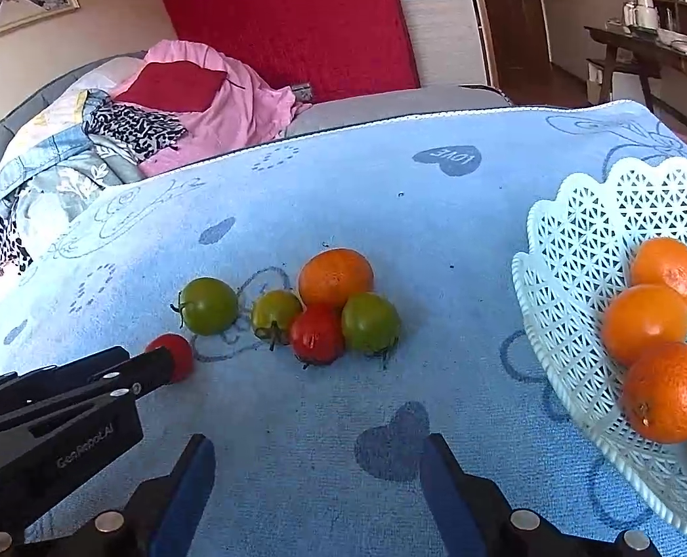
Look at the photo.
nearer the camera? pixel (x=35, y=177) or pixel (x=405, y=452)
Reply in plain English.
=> Going with pixel (x=405, y=452).
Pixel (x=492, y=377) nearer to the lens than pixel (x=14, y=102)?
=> yes
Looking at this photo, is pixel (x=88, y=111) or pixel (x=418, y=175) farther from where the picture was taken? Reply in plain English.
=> Pixel (x=88, y=111), by depth.
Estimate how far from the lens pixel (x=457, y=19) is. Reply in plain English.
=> It's roughly 263 centimetres from the lens.
